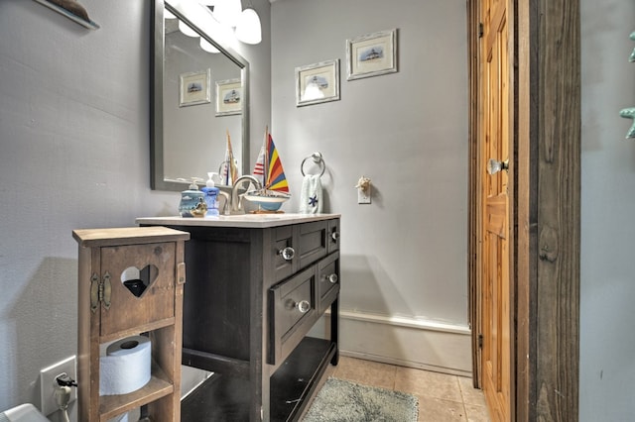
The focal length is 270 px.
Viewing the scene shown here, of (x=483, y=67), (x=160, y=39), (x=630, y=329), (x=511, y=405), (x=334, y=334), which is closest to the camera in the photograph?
(x=630, y=329)

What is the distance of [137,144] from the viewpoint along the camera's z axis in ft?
3.33

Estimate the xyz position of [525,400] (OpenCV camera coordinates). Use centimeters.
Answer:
(45, 41, 59)

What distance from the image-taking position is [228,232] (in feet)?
2.86

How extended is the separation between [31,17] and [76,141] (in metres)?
0.32

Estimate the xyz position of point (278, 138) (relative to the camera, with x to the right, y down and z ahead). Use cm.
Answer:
(-28, -53, 196)

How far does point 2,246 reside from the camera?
674 mm

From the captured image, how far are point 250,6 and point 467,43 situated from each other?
1336 mm

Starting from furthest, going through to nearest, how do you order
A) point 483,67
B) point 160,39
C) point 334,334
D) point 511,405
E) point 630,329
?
point 334,334 → point 483,67 → point 160,39 → point 511,405 → point 630,329

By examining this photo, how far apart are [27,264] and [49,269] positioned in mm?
54

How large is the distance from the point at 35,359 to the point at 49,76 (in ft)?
2.56

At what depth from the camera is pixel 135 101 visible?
1.01 meters

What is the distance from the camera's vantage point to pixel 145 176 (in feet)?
3.43

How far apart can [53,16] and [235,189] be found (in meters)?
0.81

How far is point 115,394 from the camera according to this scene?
68 cm

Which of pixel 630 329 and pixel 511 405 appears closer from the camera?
pixel 630 329

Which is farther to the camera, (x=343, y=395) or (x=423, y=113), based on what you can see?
(x=423, y=113)

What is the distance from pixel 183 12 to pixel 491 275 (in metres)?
1.76

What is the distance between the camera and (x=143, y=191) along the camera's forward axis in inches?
40.8

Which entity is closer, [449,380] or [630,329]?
[630,329]

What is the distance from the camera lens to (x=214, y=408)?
3.50 feet

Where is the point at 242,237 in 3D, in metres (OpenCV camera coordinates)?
(-0.23, 0.08, 0.85)

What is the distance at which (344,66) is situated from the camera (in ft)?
5.83
